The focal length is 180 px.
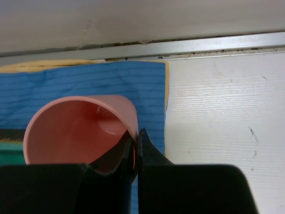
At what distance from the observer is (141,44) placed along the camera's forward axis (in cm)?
29.4

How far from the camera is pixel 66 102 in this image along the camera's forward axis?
0.14m

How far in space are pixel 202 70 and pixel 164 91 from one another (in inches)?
2.92

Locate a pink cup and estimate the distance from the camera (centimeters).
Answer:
[76,129], 17.2 centimeters

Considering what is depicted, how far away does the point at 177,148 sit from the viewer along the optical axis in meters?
0.27

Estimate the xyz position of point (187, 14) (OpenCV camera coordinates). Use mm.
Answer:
(57, -123, 227)

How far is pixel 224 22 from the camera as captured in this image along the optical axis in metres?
0.25

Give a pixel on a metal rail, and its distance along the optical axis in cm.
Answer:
(187, 44), 28.2 cm

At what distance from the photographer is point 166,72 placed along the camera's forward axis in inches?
10.67

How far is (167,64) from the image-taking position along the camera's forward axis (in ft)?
0.90

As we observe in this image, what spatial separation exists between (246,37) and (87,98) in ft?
0.88

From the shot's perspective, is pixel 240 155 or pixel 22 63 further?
pixel 22 63

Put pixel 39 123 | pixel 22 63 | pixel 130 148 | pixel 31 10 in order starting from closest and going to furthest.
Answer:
pixel 130 148, pixel 39 123, pixel 31 10, pixel 22 63

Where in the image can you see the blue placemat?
(89,80)

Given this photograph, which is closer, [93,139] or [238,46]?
[93,139]

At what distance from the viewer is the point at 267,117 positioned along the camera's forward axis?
0.26 metres

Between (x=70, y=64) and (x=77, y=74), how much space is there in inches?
1.05

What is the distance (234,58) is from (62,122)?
25.8 centimetres

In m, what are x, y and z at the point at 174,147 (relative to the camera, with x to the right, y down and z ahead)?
(0.048, 0.061, 0.274)

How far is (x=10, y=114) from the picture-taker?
12.22 inches
